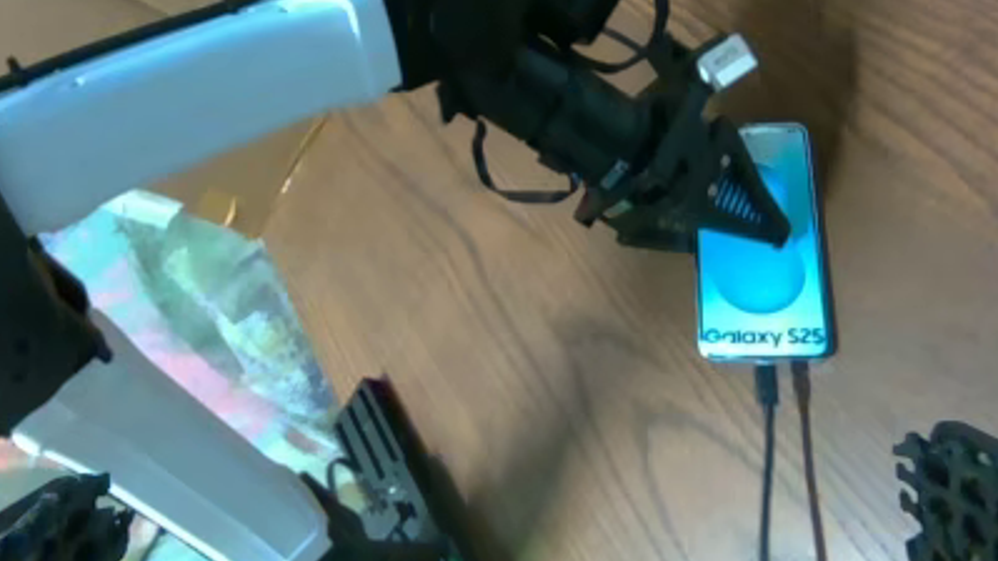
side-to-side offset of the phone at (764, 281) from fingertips Right: 6.3 in
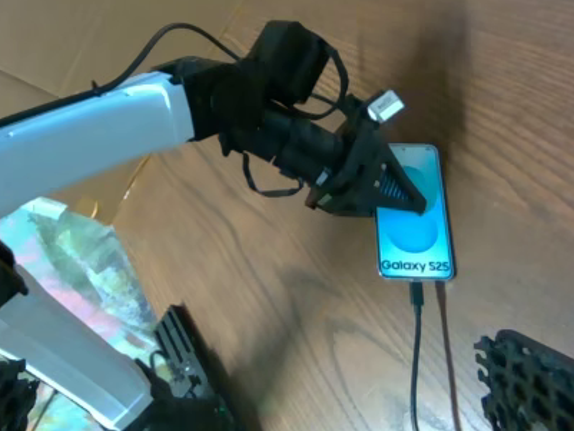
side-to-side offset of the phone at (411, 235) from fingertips Right: 6.6 in
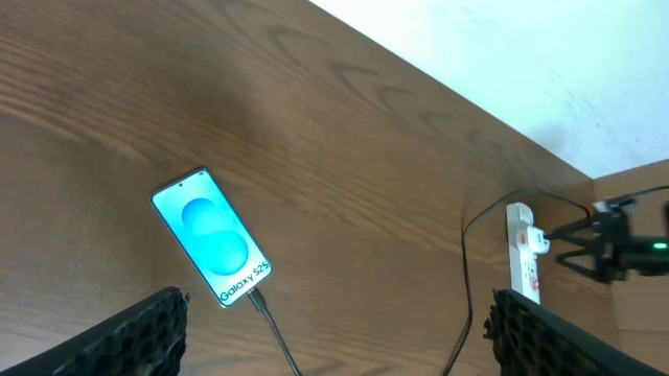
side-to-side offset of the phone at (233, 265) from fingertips Left: 4.6 in
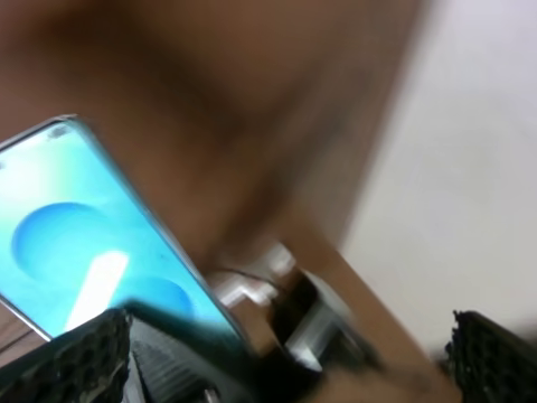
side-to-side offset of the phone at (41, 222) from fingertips Left: 3.8 in
